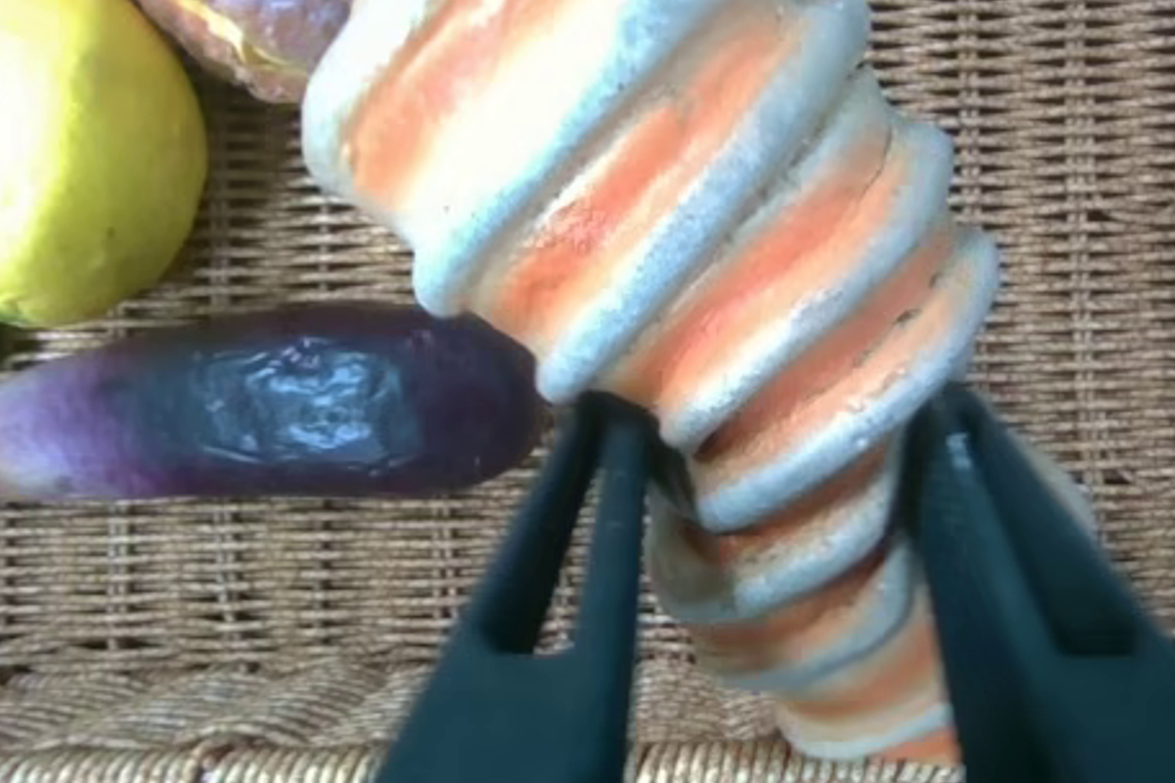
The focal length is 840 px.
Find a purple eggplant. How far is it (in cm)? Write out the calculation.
Position in the image: (233, 403)
Edge pixels: (217, 318), (221, 496)
Size in the image = √((221 − 217)² + (496 − 318)²) = 178 px
Physical size ≈ 3.7 cm
Distance from the camera = focal length × physical size / size in the image = 840 × 3.7 / 178 = 17.5 cm
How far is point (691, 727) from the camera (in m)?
0.169
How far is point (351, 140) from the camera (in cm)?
9.3
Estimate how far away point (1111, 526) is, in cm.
21.6
